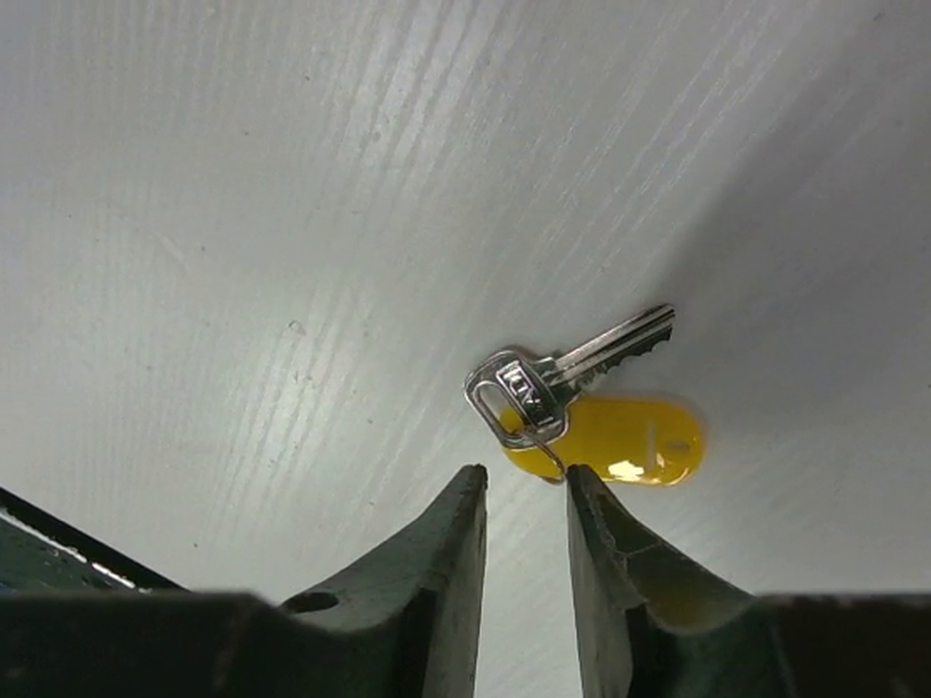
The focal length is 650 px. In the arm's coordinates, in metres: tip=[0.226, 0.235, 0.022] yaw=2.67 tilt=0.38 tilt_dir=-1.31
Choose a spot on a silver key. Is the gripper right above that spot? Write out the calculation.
Silver key: at (540, 388)
Where the gripper would land: (538, 447)
Offset right in the image: about 0.000 m
Offset up in the image: about 0.017 m
Image right, in the arm's axes = (cos(yaw), sin(yaw)) = (cos(2.67), sin(2.67)) = (-0.891, 0.454)
Image up, in the arm's axes = (-sin(yaw), cos(yaw)) = (-0.454, -0.891)
Move = offset right * image right + offset up * image up = 0.000 * (-0.891, 0.454) + 0.017 * (-0.454, -0.891) = (-0.008, -0.015) m
Goal = tip + move = (0.226, 0.235) + (-0.008, -0.015) = (0.218, 0.220) m
Length of the move = sqrt((-0.008)^2 + (-0.015)^2) = 0.017 m
Lined up (within 0.02 m)? 0.017 < 0.02, so yes
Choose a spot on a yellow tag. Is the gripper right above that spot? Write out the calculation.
Yellow tag: at (637, 441)
Where the gripper would land: (538, 447)
Offset right in the image: about 0.024 m
Offset up in the image: about 0.006 m
Image right, in the arm's axes = (cos(yaw), sin(yaw)) = (cos(2.67), sin(2.67)) = (-0.891, 0.454)
Image up, in the arm's axes = (-sin(yaw), cos(yaw)) = (-0.454, -0.891)
Move = offset right * image right + offset up * image up = 0.024 * (-0.891, 0.454) + 0.006 * (-0.454, -0.891) = (-0.024, 0.006) m
Goal = tip + move = (0.226, 0.235) + (-0.024, 0.006) = (0.202, 0.241) m
Length of the move = sqrt((-0.024)^2 + 0.006^2) = 0.025 m
Lined up (within 0.02 m)? 0.025 >= 0.02, so no
